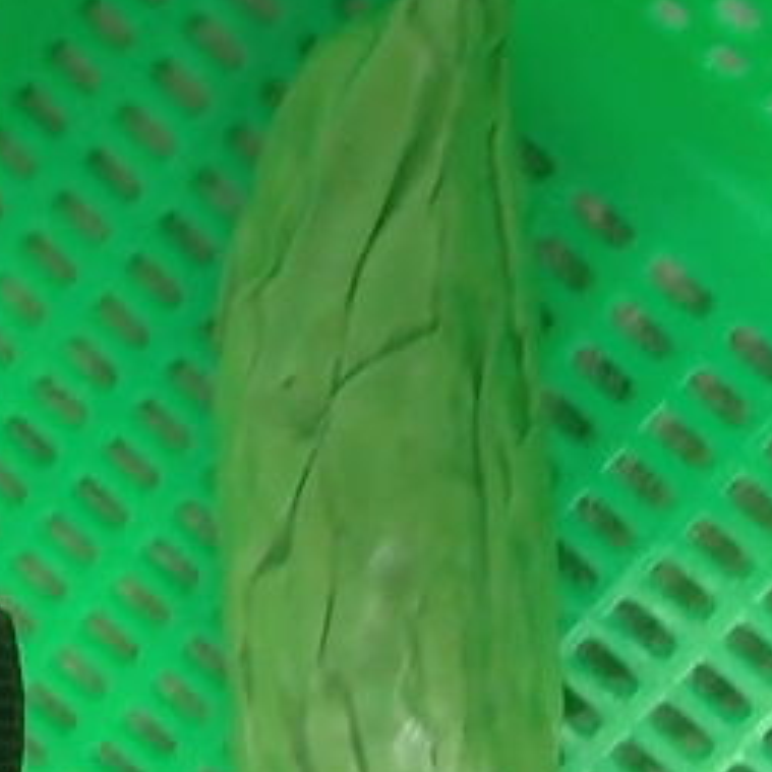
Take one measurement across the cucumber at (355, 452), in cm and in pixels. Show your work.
Real span ≈ 3.0 cm
Endpoints: (221, 457), (541, 447)
Apparent span = √((541 − 221)² + (457 − 447)²) = 320 px
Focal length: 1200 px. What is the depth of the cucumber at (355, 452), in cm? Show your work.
Depth = focal length × real span / apparent span = 1200 × 3.0 / 320 = 11.2 cm
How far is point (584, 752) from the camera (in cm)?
14.3
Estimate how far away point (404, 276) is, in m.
0.105
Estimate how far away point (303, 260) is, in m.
0.105
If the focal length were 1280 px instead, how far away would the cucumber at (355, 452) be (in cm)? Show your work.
Depth = focal length × real span / apparent span = 1280 × 3.0 / 320 = 12.0 cm
